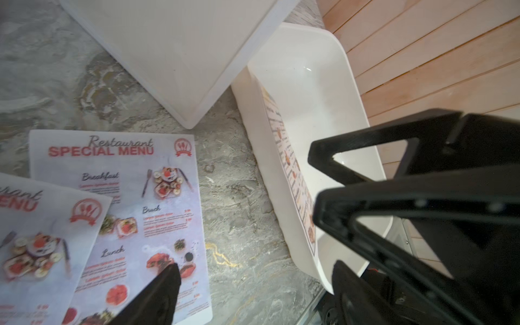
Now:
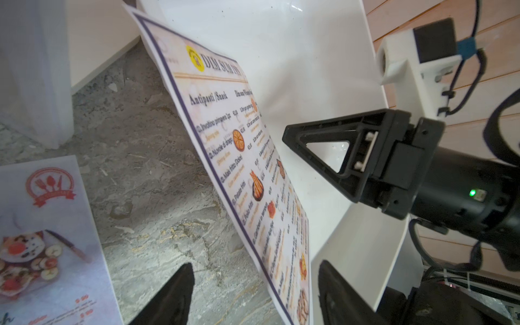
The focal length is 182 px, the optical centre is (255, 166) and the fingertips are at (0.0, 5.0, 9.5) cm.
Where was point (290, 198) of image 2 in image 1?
[304, 186]
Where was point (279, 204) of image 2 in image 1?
[300, 188]
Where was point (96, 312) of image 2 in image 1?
[192, 221]
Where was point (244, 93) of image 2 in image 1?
[279, 114]
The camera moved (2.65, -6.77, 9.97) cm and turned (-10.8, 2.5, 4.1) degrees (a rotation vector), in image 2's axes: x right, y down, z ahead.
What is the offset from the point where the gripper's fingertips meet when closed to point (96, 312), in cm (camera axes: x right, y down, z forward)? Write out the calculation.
Match in image 1: (192, 221)
Lens distortion: small
With the camera's turn undone = (192, 221) rotated by (10.8, -2.5, -4.1) degrees = (189, 190)
Parallax in y = 190 − 312 = -122 px
Pixels from centre = 190 − 166 = 24 px
Depth = (focal length × move down − pixels from centre × move ahead) ÷ parallax = (182 × (-6.77) − 24 × 9.97) ÷ (-122) = (-1232.14 − 239.28) ÷ (-122) = -1471.42 ÷ (-122) = 12.1 cm
Right of the camera ≈ -10.6 cm
Down from the camera ≈ 9.2 cm
From the fingertips = (right, down, depth) − fingertips = (-10.6, 9.2, 12.1) − (0.0, 5.0, 9.5) = (-10.6, 4.2, 2.6) cm
Between the fingers? no
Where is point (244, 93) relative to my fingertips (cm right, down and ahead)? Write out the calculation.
Match in image 1: (279, 114)
Lens distortion: small
With the camera's turn undone = (279, 114) rotated by (10.8, -2.5, -4.1) degrees = (267, 73)
Parallax in x = 267 − 244 = 23 px
Pixels from centre = 267 − 255 = 12 px
Depth = (focal length × move right − pixels from centre × move ahead) ÷ parallax = (182 × 2.65 − 12 × 9.97) ÷ 23 = (482.3 − 119.64) ÷ 23 = 362.66 ÷ 23 = 15.8 cm
Right of the camera ≈ -0.9 cm
Down from the camera ≈ -5.9 cm
From the fingertips = (right, down, depth) − fingertips = (-0.9, -5.9, 15.8) − (0.0, 5.0, 9.5) = (-0.9, -10.9, 6.3) cm
Between the fingers? no
